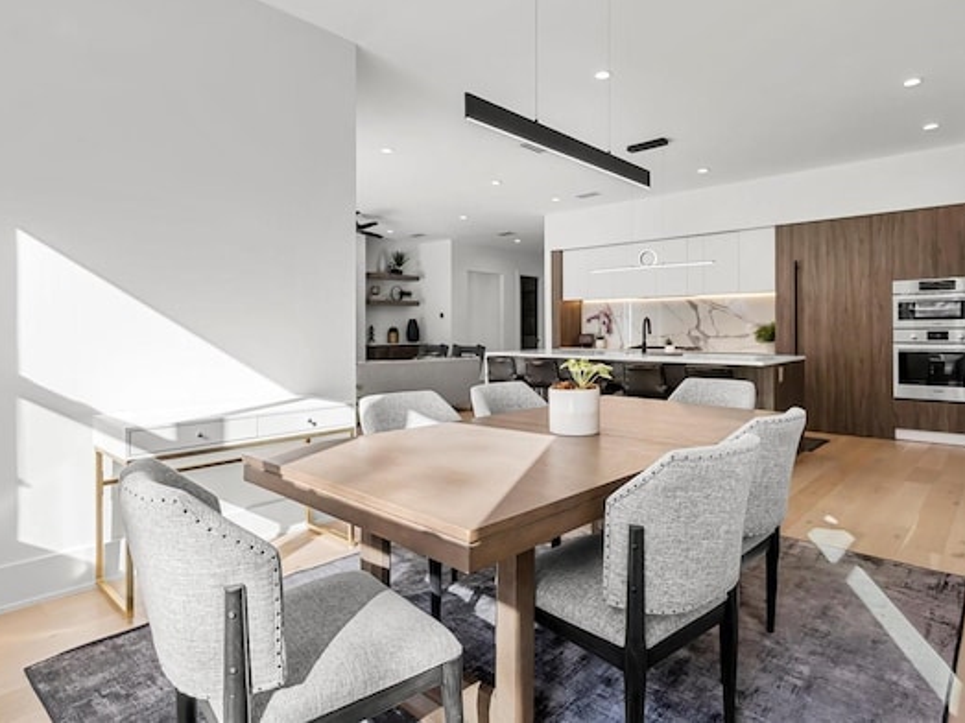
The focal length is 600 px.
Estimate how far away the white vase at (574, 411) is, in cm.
214.8
